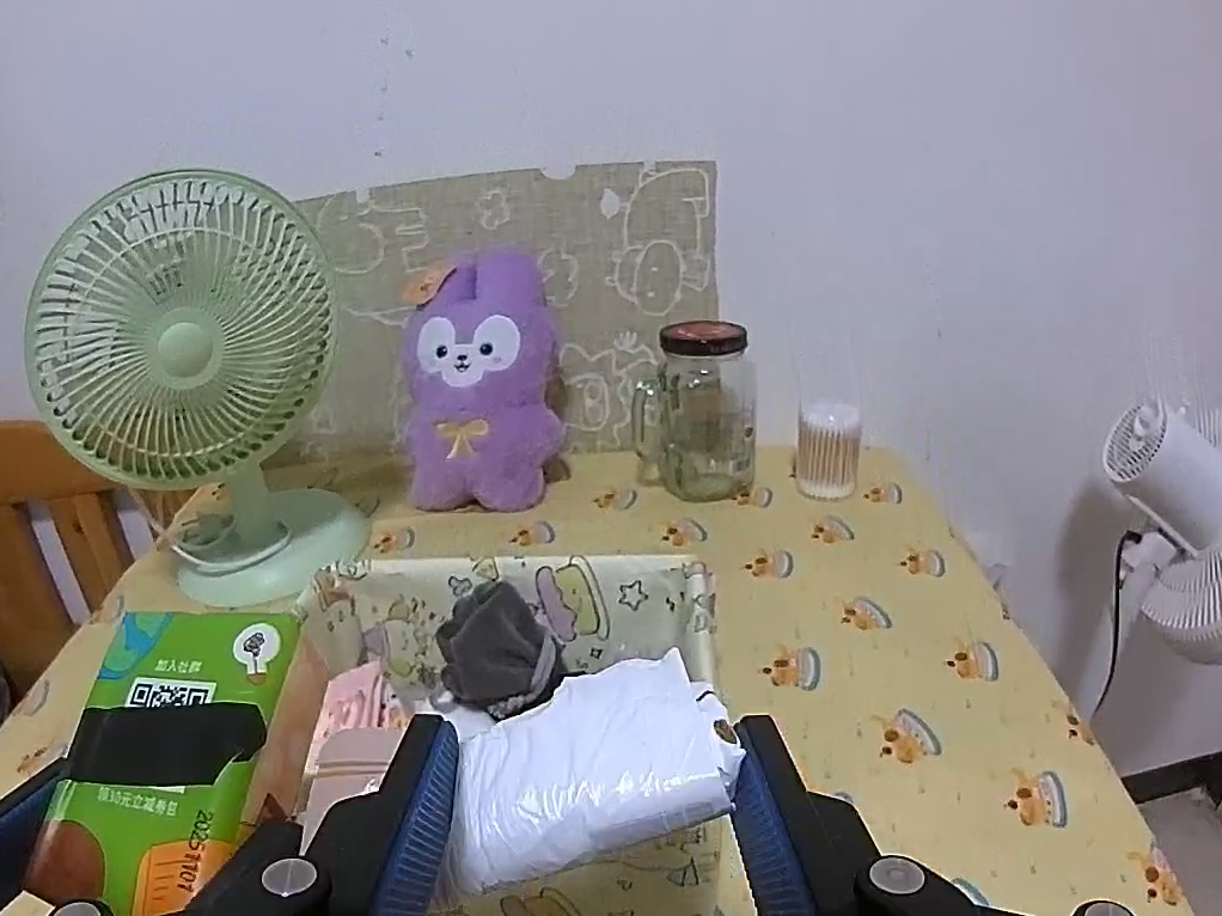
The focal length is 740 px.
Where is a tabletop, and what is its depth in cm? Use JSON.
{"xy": [897, 688], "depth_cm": 39.7}
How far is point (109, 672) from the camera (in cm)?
13.6
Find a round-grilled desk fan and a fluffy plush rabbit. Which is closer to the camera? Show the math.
Round-grilled desk fan: at (185, 353), depth ≈ 38.8 cm
Fluffy plush rabbit: at (478, 401), depth ≈ 59.4 cm
Compare the depths: 38.8 < 59.4
Answer: round-grilled desk fan
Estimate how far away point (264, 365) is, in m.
0.439
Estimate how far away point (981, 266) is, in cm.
61.8
